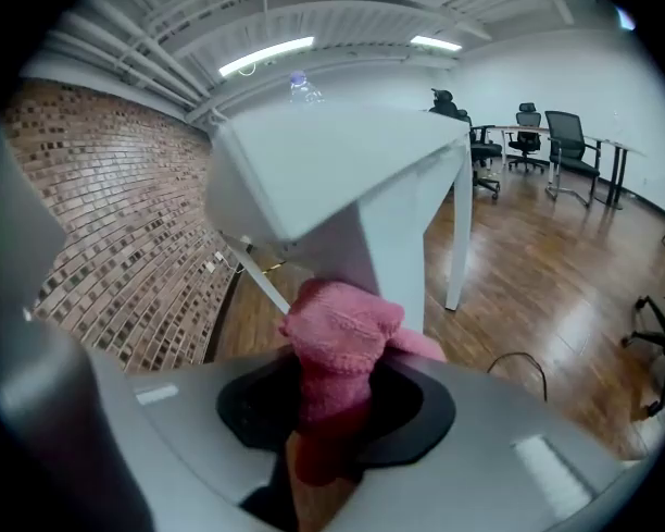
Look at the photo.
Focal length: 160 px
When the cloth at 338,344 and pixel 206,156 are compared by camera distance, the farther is pixel 206,156.
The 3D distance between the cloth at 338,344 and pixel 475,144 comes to 226 cm.
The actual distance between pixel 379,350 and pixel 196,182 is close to 261 cm.
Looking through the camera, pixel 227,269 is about 173 cm away.
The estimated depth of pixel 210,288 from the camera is 132 cm.
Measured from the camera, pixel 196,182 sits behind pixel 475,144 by 51 cm.
